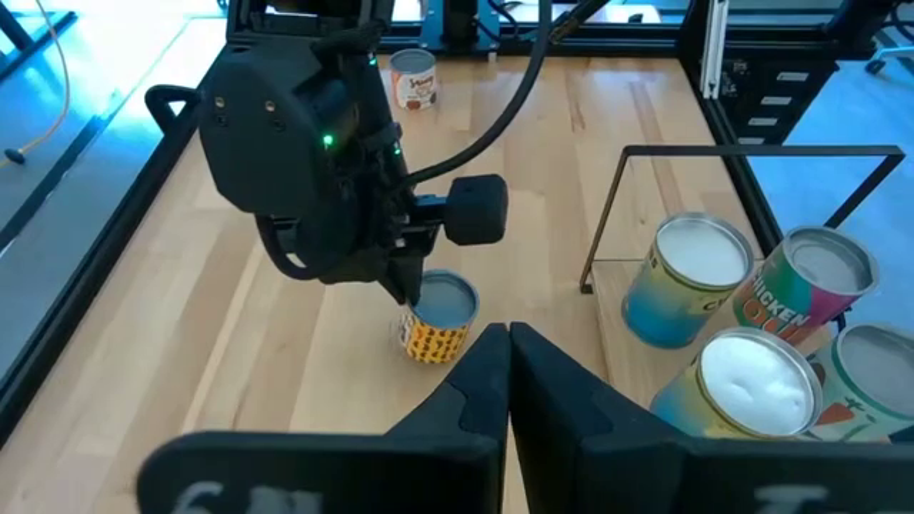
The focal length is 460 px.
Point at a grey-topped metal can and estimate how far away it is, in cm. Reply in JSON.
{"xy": [696, 266], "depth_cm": 32.4}
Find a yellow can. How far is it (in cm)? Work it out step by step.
Position in the image: (436, 321)
Endpoints: (417, 360), (459, 277)
Size in the image = √((459 − 417)² + (360 − 277)²) = 93 px
True size ≈ 8.5 cm
Depth = focal length × true size ÷ size in the image = 460 × 8.5 ÷ 93 = 42.0 cm
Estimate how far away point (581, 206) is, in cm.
55.0
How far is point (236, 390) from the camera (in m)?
0.42
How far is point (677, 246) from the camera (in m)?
0.34
